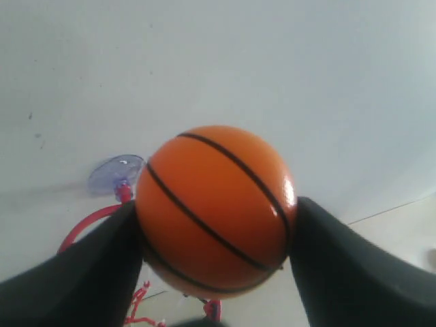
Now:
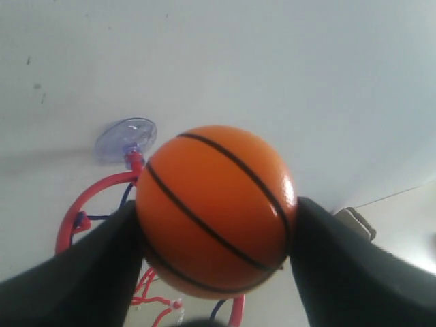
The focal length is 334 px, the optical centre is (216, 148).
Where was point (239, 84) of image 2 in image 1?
[222, 120]
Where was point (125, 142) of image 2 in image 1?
[116, 176]
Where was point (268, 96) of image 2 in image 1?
[251, 128]
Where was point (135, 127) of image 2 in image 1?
[125, 162]
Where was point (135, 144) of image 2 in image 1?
[125, 178]
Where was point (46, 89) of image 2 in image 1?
[43, 136]
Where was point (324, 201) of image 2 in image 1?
hidden
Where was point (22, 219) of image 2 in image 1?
[21, 247]
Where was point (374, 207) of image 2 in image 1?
[370, 222]
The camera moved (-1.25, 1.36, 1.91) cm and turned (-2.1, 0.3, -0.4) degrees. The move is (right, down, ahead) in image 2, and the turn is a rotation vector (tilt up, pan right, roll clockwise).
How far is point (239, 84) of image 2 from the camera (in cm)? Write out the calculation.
Match in image 1: (222, 120)
Lens distortion: small
With the camera's turn undone = (222, 120) rotated by (2.1, -0.3, 0.4) degrees = (221, 108)
Shift in y = 108 - 84 = 24 px
Pixels from centre = 108 - 148 = -40 px
Depth = (focal length * move down - pixels from centre * move ahead) / shift = (334 * 1.36 - (-40) * 1.91) / 24 = (454.24 - (-76.4)) / 24 = 530.64 / 24 = 22.1 cm
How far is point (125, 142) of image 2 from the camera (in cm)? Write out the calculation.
Match in image 1: (116, 176)
Lens distortion: small
With the camera's turn undone = (116, 176) rotated by (2.1, -0.3, 0.4) degrees = (114, 163)
Shift in y = 163 - 142 = 21 px
Pixels from centre = 163 - 148 = 15 px
Depth = (focal length * move down - pixels from centre * move ahead) / shift = (334 * 1.36 - 15 * 1.91) / 21 = (454.24 - 28.65) / 21 = 425.59 / 21 = 20.3 cm
